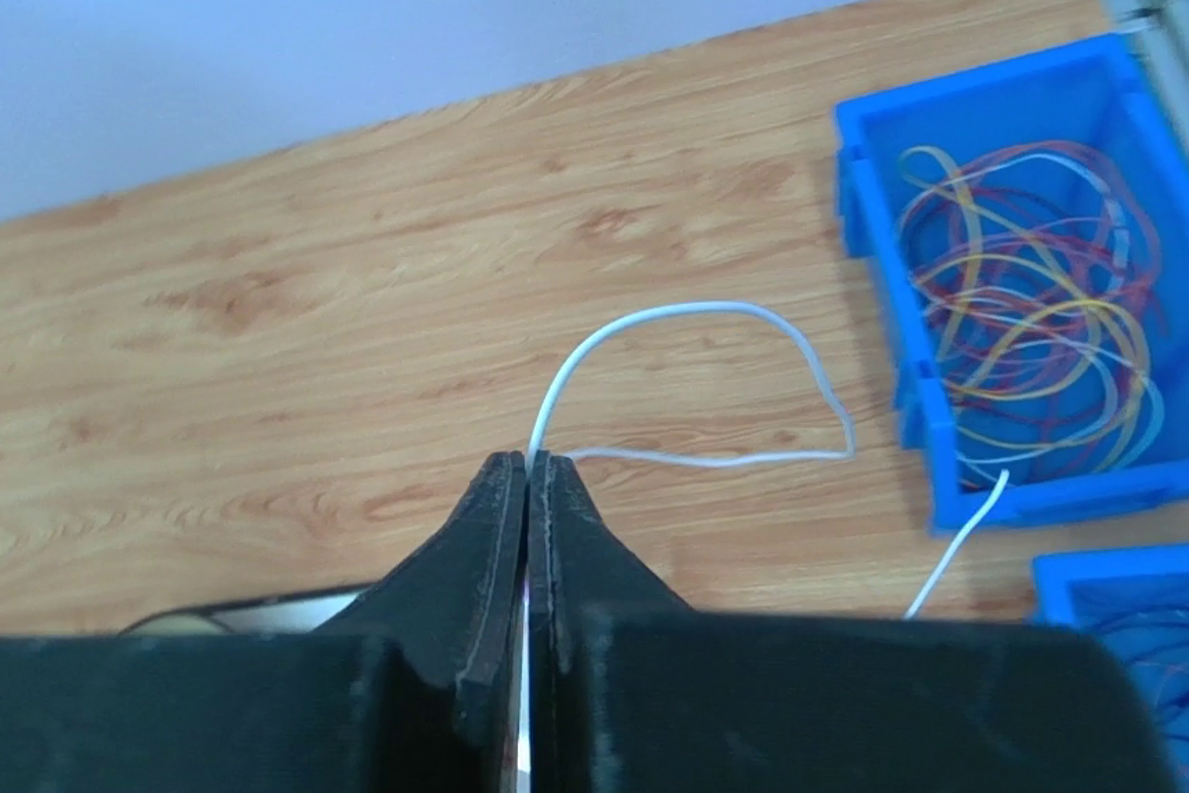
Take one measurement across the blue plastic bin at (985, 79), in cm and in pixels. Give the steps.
True span ≈ 25.0 cm
Opposite edges: (1002, 62), (1118, 513)
Span in the image = √((1118 − 1002)² + (513 − 62)²) = 466 px
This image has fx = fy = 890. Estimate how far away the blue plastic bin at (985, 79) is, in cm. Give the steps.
Depth = focal length × true span / span in the image = 890 × 25.0 / 466 = 47.7 cm
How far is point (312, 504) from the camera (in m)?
0.640
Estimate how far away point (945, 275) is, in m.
0.561
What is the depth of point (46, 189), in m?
0.824
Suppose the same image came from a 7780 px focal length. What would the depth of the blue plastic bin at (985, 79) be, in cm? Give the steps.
Depth = focal length × true span / span in the image = 7780 × 25.0 / 466 = 417.4 cm
